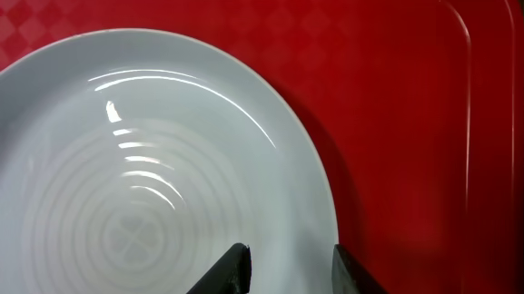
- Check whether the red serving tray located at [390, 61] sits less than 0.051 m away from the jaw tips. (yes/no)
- no
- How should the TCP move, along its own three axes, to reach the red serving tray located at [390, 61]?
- 0.050 m to the right; 0.051 m up; 0.078 m forward
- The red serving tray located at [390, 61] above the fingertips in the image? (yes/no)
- yes
